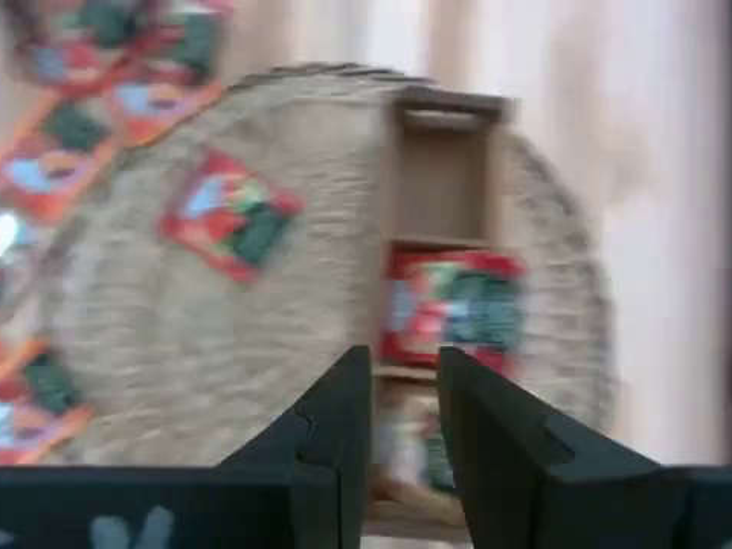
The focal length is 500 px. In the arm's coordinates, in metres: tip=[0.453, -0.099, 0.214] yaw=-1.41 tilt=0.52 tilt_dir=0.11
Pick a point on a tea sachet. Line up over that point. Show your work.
Tea sachet: pixel (455, 310)
Going straight down, the gripper lands at: (363, 358)
Gap right in the picture ≈ 0.050 m
Gap up in the picture ≈ 0.028 m
Picture right, in the arm's axes = (cos(yaw), sin(yaw)) = (cos(-1.41), sin(-1.41)) = (0.160, -0.987)
Picture up, in the arm's axes = (-sin(yaw), cos(yaw)) = (0.987, 0.160)
Move = gap right × picture right + gap up × picture up = 0.050 × (0.160, -0.987) + 0.028 × (0.987, 0.160) = (0.036, -0.045) m
New position = tip + move = (0.453, -0.099) + (0.036, -0.045) = (0.489, -0.144) m
Distance to move = √(0.036² + (-0.045)²) = 0.058 m
Lined up to begin with (within 0.02 m)? 0.058 ≥ 0.02, so no
